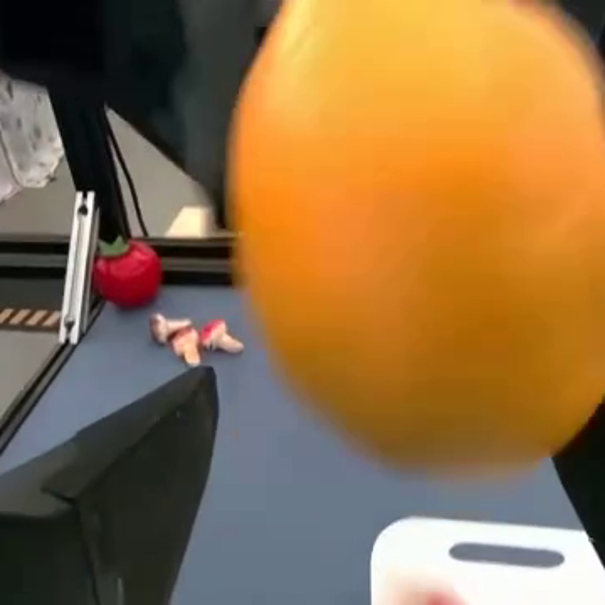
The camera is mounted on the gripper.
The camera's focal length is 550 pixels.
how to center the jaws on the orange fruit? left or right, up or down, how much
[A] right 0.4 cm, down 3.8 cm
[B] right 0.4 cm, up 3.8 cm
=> [B] right 0.4 cm, up 3.8 cm
